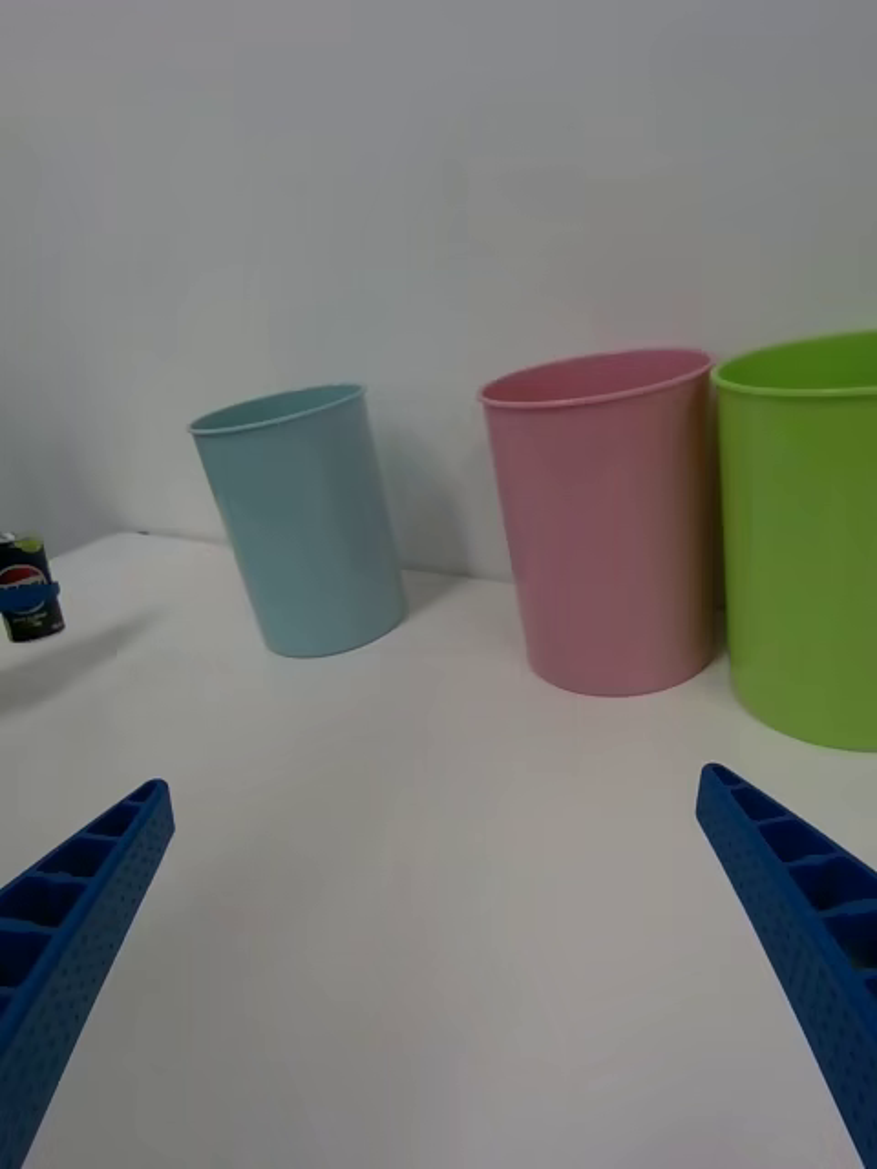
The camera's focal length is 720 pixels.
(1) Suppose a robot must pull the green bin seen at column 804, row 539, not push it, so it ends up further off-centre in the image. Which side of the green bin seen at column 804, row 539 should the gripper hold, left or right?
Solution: right
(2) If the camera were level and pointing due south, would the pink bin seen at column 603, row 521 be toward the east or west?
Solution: west
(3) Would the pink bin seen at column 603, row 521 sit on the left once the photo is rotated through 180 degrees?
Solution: yes
